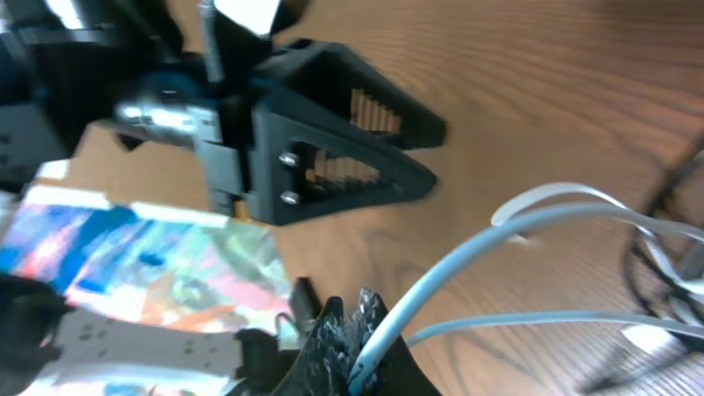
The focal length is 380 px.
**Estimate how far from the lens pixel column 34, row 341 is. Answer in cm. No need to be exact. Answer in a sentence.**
The camera is separated from pixel column 34, row 341 by 34 cm.

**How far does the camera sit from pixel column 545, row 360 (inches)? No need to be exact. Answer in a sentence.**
The z-distance from the camera to pixel column 545, row 360 is 12 in.

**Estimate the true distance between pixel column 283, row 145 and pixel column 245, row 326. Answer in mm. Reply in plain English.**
Straight-line distance, pixel column 283, row 145 to pixel column 245, row 326: 1156 mm.

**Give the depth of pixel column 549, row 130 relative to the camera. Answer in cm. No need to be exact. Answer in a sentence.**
In this image, the depth of pixel column 549, row 130 is roughly 33 cm.

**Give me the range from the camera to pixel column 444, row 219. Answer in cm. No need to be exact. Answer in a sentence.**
From the lens, pixel column 444, row 219 is about 43 cm away.

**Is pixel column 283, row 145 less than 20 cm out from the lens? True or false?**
True

